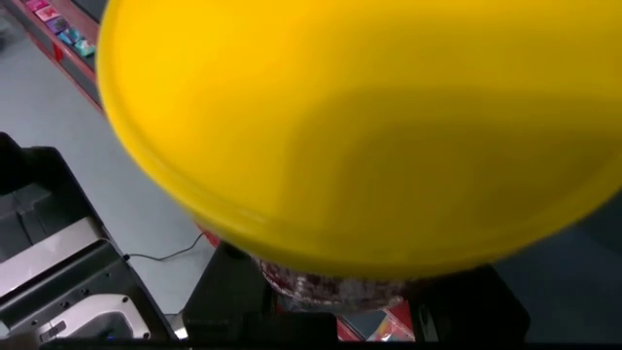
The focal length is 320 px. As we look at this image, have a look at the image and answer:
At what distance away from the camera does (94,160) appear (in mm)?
1529

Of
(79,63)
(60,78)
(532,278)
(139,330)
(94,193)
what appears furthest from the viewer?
(60,78)

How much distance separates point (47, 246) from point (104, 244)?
0.246 ft

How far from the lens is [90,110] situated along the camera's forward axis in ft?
5.531

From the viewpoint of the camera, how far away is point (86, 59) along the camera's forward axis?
44.82 inches

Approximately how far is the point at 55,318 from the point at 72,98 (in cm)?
175.8

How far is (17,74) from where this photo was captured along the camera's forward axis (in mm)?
1873

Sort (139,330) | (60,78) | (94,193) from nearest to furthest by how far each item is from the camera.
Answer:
(139,330) < (94,193) < (60,78)

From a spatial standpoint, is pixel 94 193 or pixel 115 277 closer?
pixel 115 277

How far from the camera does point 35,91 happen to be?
1.789 m

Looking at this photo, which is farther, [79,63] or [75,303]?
[79,63]

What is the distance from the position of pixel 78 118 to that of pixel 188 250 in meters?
1.028

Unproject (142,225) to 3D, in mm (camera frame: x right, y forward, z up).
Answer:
(-707, 1345, -198)

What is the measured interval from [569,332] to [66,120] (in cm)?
209.1

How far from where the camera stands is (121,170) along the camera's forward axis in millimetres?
1488

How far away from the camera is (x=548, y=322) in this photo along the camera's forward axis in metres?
0.255

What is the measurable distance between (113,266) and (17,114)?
1.867m

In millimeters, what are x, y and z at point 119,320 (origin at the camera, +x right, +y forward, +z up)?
(-246, 410, -183)

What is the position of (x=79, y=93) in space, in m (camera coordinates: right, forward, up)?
(-1.274, 1.752, 0.466)

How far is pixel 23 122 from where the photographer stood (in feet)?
5.524

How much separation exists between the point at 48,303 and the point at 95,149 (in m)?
1.369

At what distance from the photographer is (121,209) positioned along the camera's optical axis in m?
1.391

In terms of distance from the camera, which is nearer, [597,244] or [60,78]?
[597,244]
